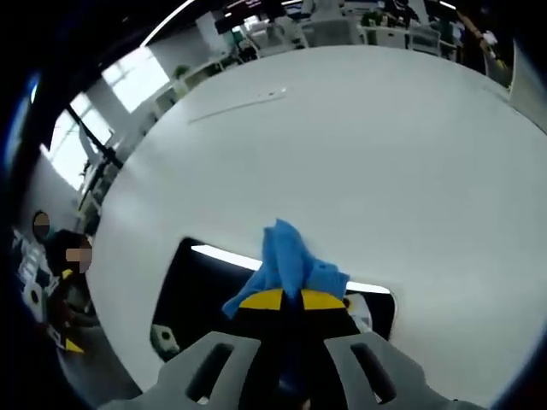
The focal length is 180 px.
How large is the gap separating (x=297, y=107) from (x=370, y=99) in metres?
0.13

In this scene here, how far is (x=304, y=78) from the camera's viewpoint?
0.34 m

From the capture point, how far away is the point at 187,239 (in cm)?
19.0

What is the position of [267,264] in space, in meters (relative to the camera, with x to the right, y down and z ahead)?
(-0.011, 0.039, 0.125)

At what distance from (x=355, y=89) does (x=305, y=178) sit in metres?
0.23

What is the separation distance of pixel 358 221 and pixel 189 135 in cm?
40.8

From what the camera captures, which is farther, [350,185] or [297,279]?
[350,185]

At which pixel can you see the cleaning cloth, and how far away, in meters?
(291, 263), 0.116 meters

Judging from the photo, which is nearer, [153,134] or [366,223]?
[366,223]

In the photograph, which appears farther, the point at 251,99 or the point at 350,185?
the point at 251,99

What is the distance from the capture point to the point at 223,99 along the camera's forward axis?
427 millimetres

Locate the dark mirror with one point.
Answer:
(206, 282)

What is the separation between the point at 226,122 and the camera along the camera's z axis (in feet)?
1.07

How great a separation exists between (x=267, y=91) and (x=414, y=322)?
1.523 feet

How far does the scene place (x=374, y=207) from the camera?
14.8 cm

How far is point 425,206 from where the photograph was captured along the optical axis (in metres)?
0.13

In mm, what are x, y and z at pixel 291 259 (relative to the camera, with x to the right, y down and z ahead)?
(6, 33, 118)

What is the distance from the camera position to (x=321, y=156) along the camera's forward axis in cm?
19.7

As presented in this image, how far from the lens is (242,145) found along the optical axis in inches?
10.13
